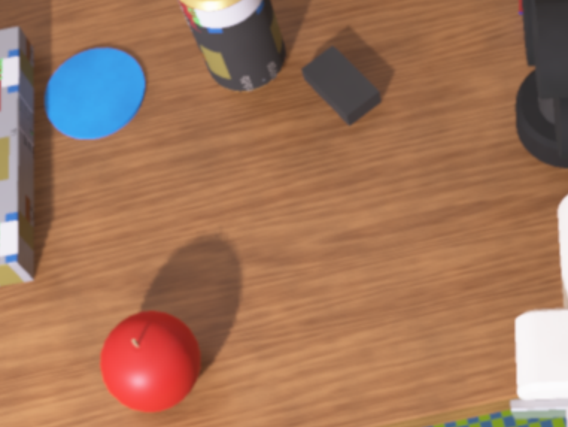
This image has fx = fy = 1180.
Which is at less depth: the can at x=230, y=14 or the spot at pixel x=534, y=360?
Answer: spot at pixel x=534, y=360
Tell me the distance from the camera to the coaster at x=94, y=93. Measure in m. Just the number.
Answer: 0.982
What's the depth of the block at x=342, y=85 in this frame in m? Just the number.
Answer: 0.927
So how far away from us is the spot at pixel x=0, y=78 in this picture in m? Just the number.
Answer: 0.967
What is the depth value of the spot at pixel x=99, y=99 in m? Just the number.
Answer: 0.979
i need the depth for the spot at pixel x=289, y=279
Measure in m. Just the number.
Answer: 0.882
